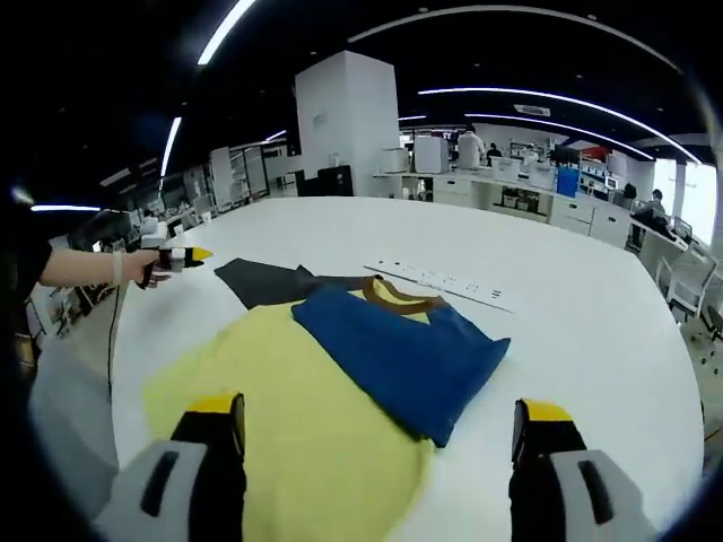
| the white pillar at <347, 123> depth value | 232.5 centimeters |
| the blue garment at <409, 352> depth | 25.6 centimeters |
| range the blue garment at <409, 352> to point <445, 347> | 4.2 centimeters |
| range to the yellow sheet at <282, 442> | 17.7 centimeters |
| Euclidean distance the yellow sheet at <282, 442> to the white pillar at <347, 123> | 302.4 centimeters |
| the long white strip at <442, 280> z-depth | 40.6 centimeters |
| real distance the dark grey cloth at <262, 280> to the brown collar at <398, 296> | 28.6 centimeters |
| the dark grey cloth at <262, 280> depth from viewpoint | 45.5 centimeters |
